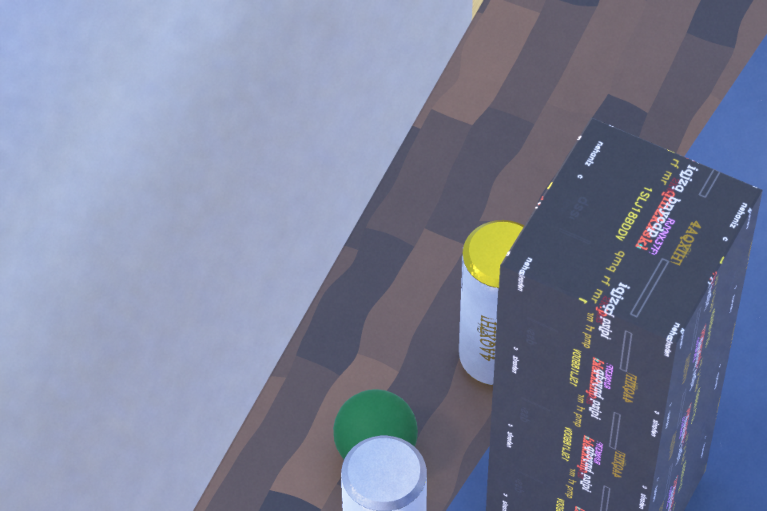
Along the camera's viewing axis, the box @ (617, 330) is 0.88 meters out.
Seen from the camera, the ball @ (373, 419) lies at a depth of 1.73 meters.
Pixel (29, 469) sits 2.06 meters from the camera.
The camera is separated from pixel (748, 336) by 1.11 meters.
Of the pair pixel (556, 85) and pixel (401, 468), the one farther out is pixel (556, 85).
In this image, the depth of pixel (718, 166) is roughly 1.15 meters.
